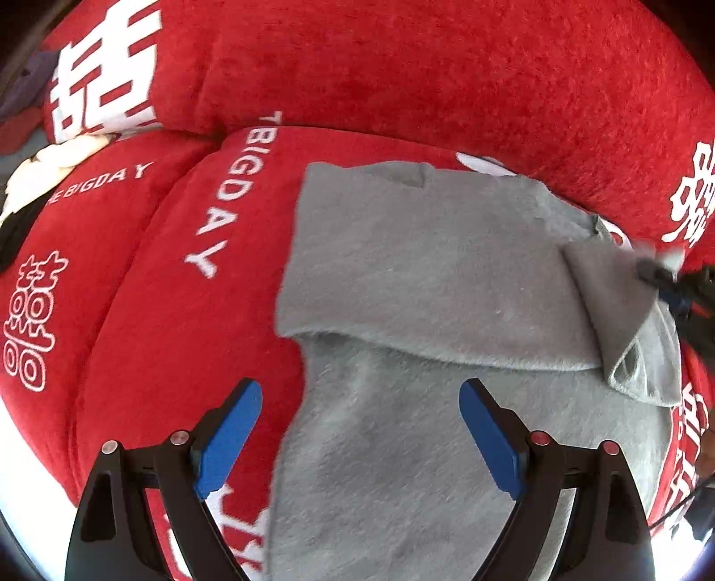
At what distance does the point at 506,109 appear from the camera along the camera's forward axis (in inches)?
6.86

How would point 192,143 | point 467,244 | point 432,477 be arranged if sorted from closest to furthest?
point 432,477
point 467,244
point 192,143

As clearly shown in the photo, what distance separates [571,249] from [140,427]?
382 mm

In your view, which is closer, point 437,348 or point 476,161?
point 437,348

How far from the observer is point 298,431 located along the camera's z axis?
0.434ft

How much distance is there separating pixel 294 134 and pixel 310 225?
0.148 m

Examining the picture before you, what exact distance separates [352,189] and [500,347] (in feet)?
0.507

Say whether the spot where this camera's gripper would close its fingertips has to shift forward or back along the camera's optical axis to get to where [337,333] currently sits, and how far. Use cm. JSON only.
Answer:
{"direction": "forward", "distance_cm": 2.4}

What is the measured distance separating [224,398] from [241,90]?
0.292 m

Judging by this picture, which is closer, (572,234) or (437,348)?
(437,348)

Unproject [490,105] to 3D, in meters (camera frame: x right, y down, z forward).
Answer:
(0.116, -0.176, 0.177)

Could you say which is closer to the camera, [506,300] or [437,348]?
[437,348]

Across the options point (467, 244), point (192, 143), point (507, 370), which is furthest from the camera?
point (192, 143)

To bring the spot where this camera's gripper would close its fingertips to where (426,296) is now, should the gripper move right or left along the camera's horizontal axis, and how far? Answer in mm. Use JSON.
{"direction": "right", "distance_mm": 41}

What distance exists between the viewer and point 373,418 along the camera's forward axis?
13.8 cm

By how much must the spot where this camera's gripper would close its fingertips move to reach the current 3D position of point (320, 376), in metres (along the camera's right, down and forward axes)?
(-0.021, 0.005, 0.015)

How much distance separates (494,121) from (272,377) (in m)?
0.279

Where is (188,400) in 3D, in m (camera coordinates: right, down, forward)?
(-0.110, 0.062, 0.143)

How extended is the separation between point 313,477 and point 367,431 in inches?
1.57

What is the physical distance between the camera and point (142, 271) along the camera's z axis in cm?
18.9

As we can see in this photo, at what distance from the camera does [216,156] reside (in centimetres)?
25.4

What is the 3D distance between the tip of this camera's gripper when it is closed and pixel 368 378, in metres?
0.018

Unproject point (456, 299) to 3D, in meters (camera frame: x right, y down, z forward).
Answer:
(0.062, -0.002, 0.168)

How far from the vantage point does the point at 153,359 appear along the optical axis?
0.153 metres

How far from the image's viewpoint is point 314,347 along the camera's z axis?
0.499 ft

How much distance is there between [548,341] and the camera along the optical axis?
161mm

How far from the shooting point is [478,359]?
0.147 metres
